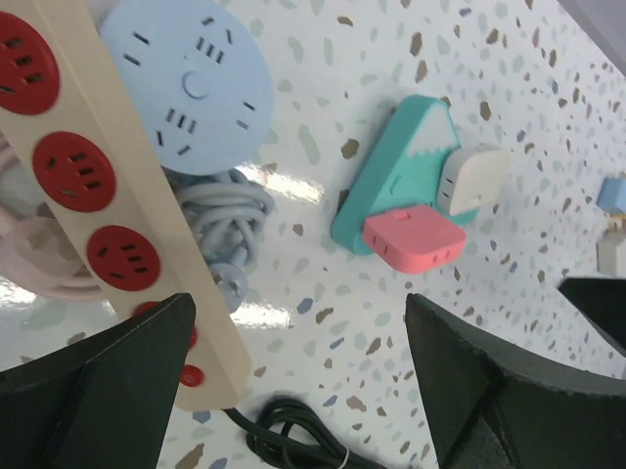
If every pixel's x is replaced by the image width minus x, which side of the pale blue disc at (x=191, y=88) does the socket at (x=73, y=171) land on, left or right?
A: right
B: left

A

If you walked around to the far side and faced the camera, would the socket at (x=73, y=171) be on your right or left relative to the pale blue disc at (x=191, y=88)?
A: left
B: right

B

